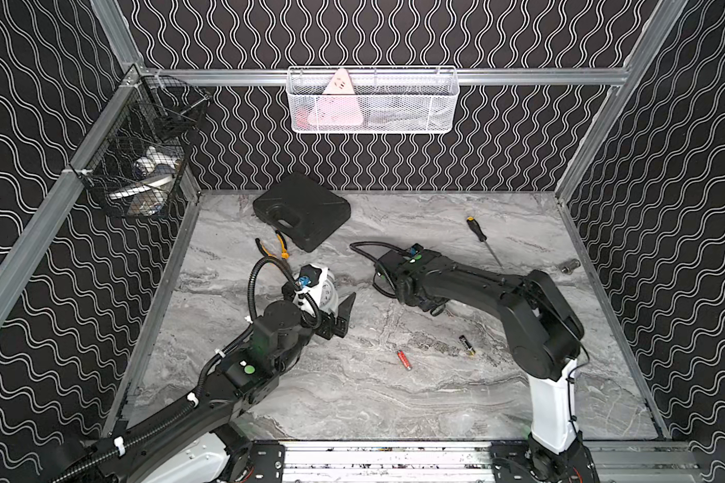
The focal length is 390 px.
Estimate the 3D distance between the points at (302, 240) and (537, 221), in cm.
70.3
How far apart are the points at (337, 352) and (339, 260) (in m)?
0.26
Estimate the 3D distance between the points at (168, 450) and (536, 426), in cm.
56.3
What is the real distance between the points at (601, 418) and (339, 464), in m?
0.56
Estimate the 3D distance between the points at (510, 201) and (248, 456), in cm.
99.4
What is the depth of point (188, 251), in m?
1.09
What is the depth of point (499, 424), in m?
0.81
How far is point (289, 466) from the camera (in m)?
0.77
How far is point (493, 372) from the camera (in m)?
0.88
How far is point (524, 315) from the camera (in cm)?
52.6
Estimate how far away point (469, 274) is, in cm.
62.4
